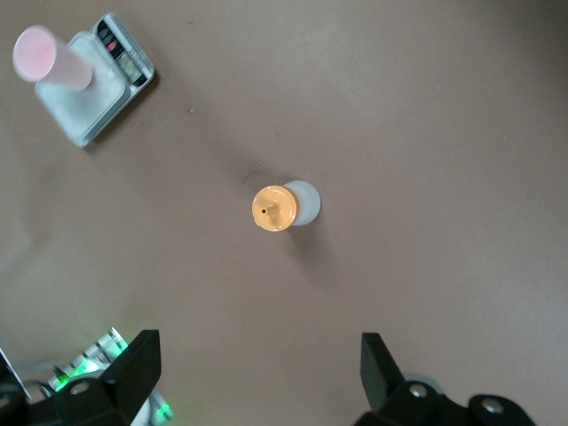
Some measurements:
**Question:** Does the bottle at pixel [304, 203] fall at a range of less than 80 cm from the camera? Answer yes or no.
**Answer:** yes

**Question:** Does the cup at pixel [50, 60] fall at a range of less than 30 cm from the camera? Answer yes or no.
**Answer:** no

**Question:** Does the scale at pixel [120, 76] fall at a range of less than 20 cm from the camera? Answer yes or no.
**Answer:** no

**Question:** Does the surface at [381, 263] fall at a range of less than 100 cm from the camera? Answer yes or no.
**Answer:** yes

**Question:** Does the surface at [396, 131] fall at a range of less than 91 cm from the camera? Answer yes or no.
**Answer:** yes

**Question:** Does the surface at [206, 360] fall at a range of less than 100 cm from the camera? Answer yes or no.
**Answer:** yes

